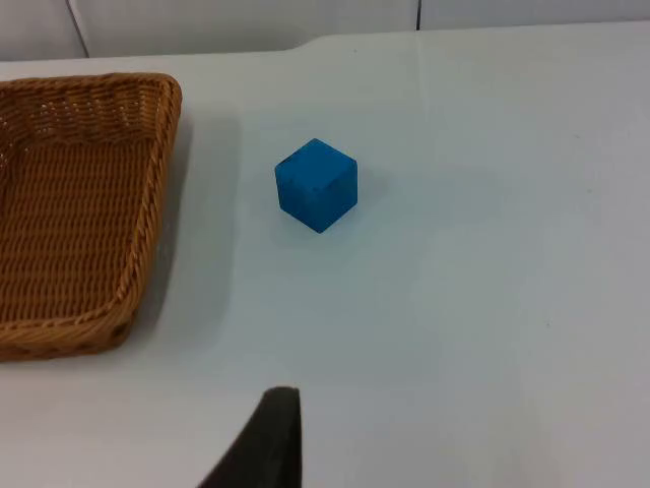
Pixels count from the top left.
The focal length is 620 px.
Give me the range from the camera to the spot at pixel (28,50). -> The spot at pixel (28,50) sits about 750 millimetres away.
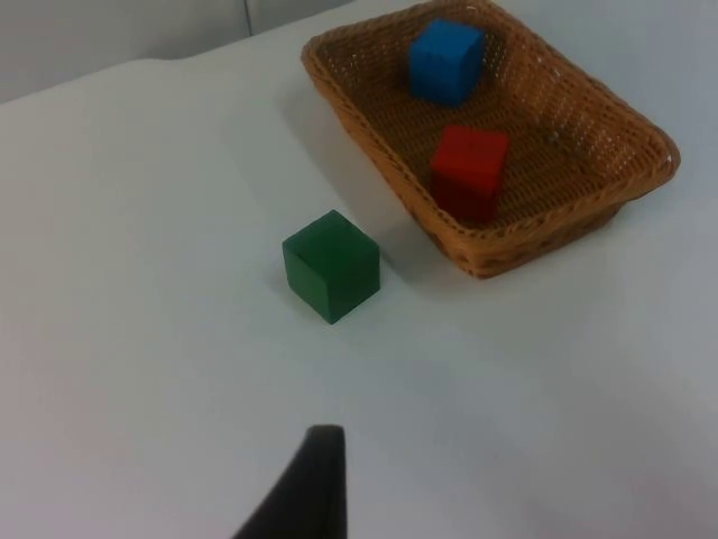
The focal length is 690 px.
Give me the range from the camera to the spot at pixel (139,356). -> The spot at pixel (139,356) sits about 479 millimetres away.
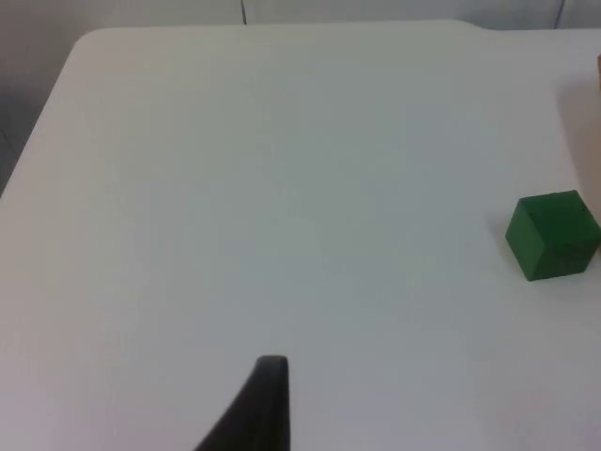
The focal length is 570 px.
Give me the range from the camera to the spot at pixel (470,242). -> The spot at pixel (470,242) sits about 505 millimetres away.
